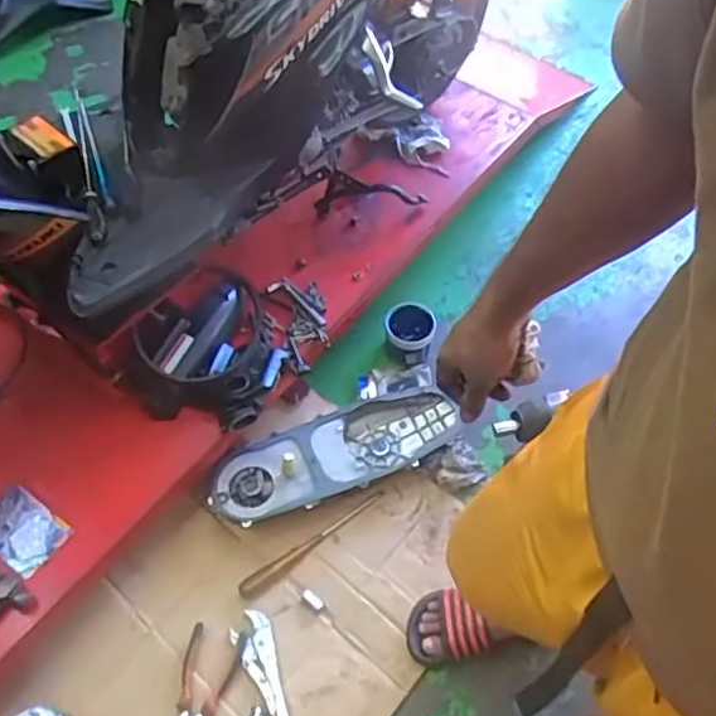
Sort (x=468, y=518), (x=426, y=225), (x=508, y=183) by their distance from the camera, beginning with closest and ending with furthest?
1. (x=468, y=518)
2. (x=426, y=225)
3. (x=508, y=183)

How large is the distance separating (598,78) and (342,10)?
120.7 cm

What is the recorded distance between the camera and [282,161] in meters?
1.303

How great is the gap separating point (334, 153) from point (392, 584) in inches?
32.96

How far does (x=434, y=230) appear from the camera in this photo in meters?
1.626

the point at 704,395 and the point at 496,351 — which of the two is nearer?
the point at 704,395

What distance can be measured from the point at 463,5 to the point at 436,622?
47.76 inches

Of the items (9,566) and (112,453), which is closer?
(9,566)

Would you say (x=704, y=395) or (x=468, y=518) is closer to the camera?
(x=704, y=395)

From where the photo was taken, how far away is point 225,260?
1.430 meters

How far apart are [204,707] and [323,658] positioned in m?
0.202

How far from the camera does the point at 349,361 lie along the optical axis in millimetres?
1596

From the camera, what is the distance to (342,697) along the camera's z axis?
48.24 inches

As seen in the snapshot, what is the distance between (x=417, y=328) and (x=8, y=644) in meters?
0.955

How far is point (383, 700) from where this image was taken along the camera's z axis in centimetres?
122.5

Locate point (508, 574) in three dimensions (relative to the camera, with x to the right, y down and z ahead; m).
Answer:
(0.140, 0.200, 0.674)

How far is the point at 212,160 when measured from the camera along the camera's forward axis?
1204 millimetres

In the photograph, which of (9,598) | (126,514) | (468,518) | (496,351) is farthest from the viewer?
(126,514)

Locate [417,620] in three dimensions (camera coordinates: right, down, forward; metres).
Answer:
(0.104, 0.451, 1.261)

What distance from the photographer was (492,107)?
1.766m

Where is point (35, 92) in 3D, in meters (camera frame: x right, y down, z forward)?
(-0.963, -0.796, 2.152)

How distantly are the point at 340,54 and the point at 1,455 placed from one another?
908 mm

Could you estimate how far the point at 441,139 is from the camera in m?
1.685
